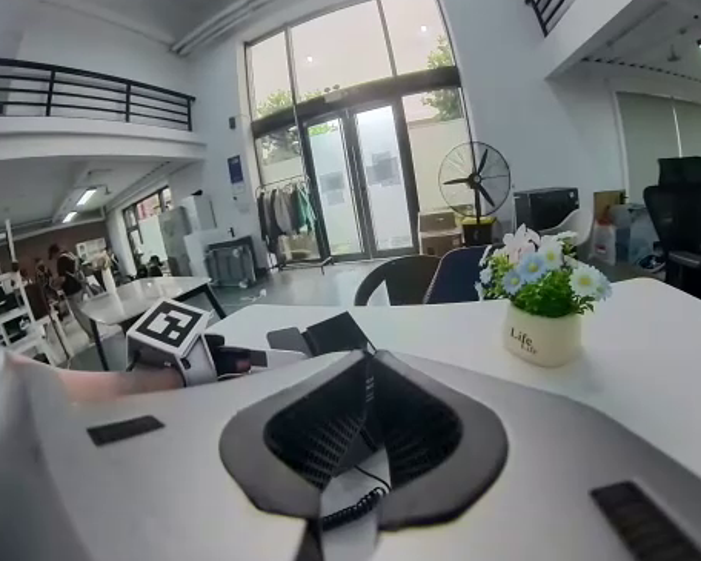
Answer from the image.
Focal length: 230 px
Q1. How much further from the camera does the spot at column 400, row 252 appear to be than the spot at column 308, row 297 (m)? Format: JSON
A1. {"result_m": 0.71}

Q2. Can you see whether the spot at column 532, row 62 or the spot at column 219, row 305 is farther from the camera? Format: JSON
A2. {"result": "spot at column 532, row 62"}

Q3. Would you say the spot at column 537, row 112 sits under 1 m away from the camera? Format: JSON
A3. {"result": false}

